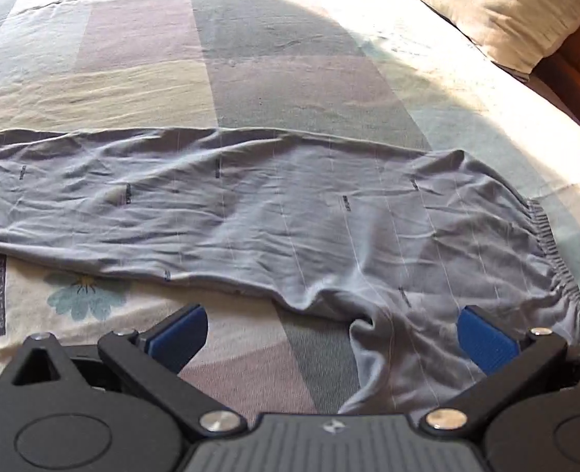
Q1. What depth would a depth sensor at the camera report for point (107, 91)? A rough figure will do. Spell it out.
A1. Fifteen inches.

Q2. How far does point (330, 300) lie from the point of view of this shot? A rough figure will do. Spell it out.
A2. Eleven inches.

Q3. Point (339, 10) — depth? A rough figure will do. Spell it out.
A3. Twenty-five inches.

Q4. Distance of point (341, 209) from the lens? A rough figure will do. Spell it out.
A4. Fourteen inches.

